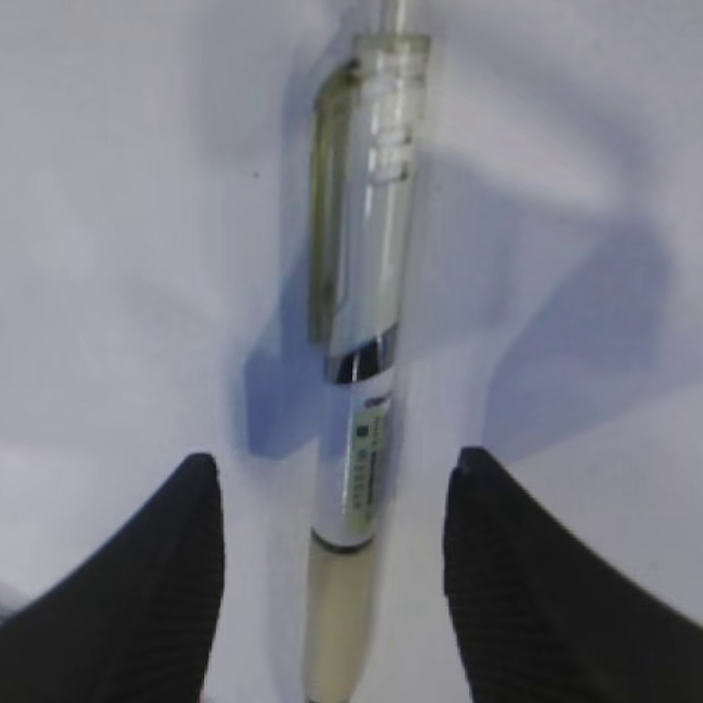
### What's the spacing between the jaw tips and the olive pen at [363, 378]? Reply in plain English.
The straight-line distance between the gripper tips and the olive pen at [363, 378] is 1.8 centimetres.

